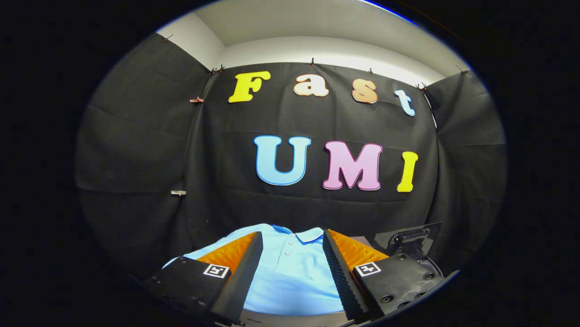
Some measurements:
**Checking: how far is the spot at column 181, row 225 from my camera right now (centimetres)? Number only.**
77.5

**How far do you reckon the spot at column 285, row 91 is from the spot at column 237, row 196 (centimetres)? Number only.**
82.6

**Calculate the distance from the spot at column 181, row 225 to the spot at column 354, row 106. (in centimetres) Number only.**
154.4

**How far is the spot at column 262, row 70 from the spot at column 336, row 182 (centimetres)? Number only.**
106.9

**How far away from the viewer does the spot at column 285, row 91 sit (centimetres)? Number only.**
86.6

